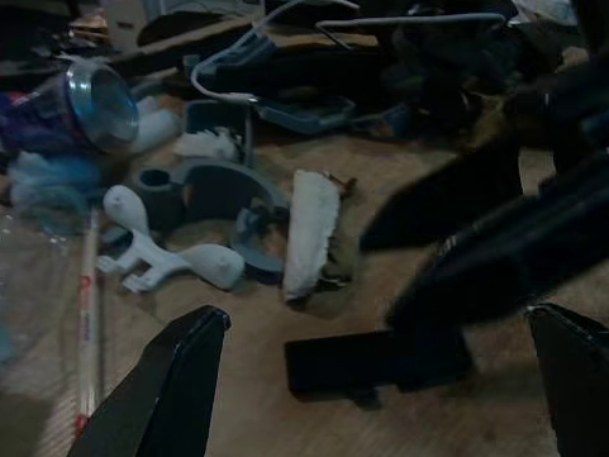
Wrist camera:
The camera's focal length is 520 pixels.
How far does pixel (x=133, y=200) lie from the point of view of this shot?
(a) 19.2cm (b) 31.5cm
(b) 31.5cm
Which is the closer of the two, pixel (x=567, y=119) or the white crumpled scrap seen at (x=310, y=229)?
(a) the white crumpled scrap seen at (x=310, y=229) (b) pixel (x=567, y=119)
(b) pixel (x=567, y=119)
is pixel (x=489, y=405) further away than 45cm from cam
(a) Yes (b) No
(b) No
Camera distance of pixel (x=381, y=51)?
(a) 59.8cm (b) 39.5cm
(b) 39.5cm
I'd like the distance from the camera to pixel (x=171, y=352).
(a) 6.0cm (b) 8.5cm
(b) 8.5cm
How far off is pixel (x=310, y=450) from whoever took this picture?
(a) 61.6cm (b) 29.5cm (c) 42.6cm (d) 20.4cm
(d) 20.4cm
